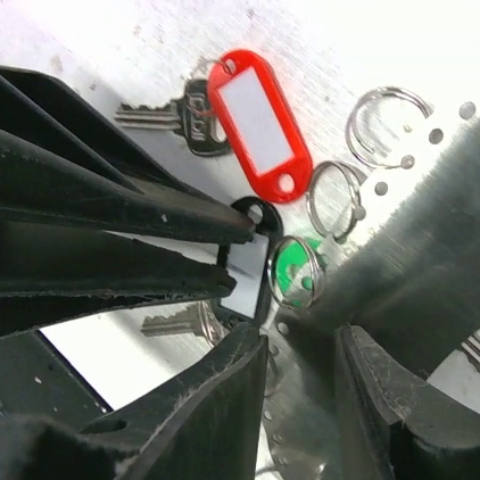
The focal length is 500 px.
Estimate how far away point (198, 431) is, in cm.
7.2
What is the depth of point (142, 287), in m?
0.135
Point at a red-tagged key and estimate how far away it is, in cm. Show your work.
Pixel: (247, 99)
Edge pixels: (226, 54), (294, 200)
Size in the image = √((294 - 226)² + (200 - 54)²) = 161 px
Actual size ≈ 5.0 cm
Distance from the camera = focal length · actual size / size in the image = 500 · 5.0 / 161 = 15.5 cm
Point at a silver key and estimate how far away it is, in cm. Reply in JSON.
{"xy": [193, 321], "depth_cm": 18.8}
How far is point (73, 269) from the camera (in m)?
0.127
